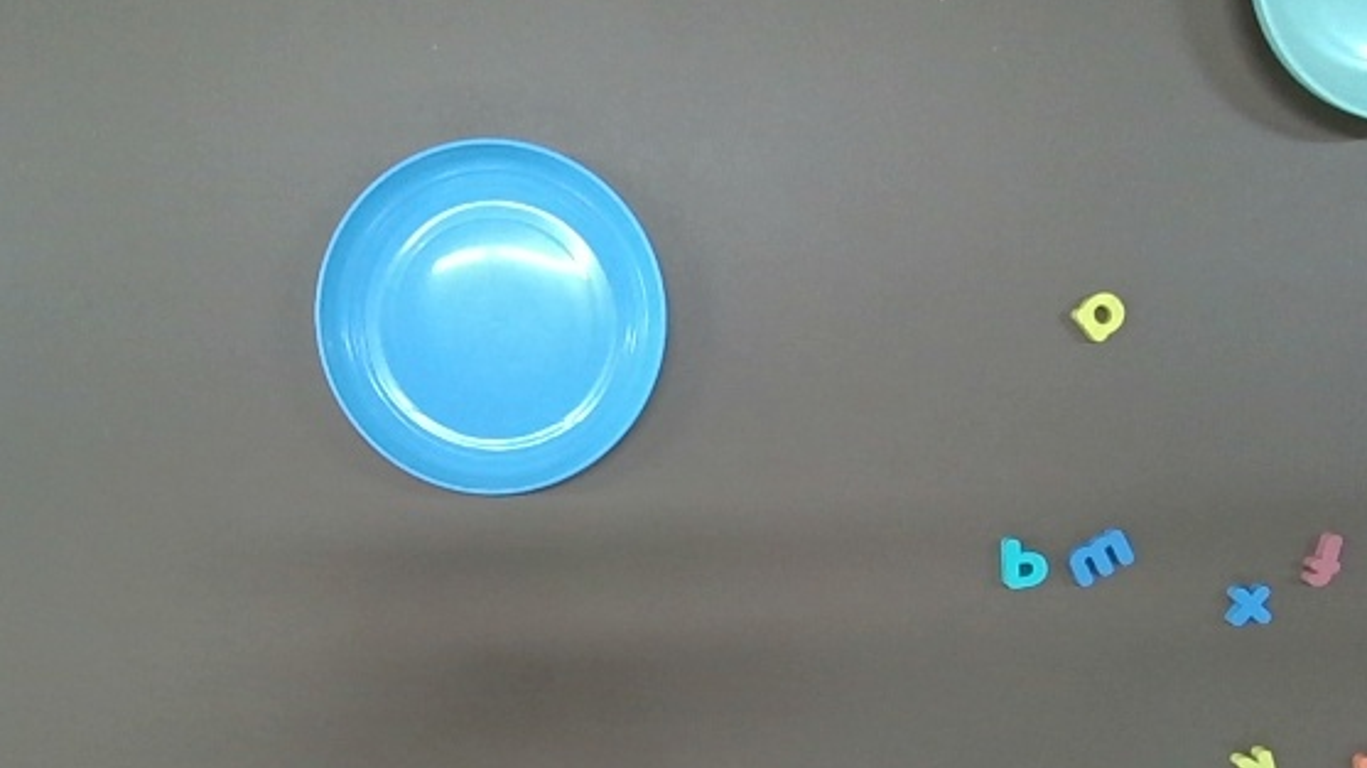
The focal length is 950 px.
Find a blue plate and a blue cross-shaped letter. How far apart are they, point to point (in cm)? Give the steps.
Blue plate: at (489, 290), depth: about 55.0 cm
Blue cross-shaped letter: at (1247, 609), depth: about 58.6 cm
Difference in the image plane: about 50.4 cm
Depth difference = 58.6 - 55.0 = 3.6 cm
Total distance = sqrt(difference in the image plane^2 + depth difference^2) = sqrt(50.4^2 + 3.6^2) = 50.5 cm
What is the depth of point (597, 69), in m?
0.536
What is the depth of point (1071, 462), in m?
0.573
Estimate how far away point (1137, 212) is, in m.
0.549
